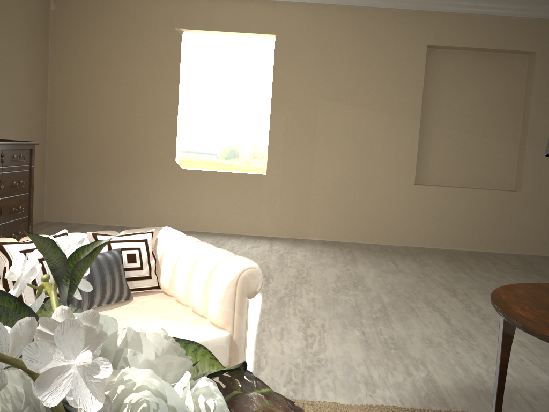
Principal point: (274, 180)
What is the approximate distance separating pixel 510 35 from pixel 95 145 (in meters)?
4.11

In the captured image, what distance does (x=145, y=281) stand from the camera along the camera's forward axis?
1.70 m

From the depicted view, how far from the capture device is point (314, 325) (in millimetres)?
2447

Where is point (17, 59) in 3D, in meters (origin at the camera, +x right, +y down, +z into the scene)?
(-2.19, -1.03, 4.05)

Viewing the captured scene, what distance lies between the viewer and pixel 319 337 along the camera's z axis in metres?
2.29

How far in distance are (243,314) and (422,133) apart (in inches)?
146

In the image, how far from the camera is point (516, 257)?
448 centimetres

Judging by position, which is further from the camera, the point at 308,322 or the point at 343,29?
the point at 343,29

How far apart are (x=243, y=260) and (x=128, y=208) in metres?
3.46

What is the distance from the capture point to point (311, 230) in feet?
15.3

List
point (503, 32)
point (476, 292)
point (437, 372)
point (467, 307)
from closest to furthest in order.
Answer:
1. point (437, 372)
2. point (467, 307)
3. point (476, 292)
4. point (503, 32)

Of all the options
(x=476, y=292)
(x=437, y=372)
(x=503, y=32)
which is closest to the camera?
(x=437, y=372)

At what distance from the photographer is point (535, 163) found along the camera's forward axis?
4.57m

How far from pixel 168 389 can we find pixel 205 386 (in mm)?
61

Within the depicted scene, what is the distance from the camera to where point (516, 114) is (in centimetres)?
468

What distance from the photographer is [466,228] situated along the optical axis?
463 centimetres

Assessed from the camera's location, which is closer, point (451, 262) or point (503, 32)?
point (451, 262)

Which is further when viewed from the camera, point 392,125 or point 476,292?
point 392,125

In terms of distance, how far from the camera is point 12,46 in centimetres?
396

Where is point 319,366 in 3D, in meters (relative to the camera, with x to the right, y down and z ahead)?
(0.19, 0.78, 1.99)

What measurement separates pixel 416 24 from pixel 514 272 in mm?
2382

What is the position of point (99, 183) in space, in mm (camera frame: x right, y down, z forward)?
(-1714, 31, 4664)

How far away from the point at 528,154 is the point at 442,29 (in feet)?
4.76
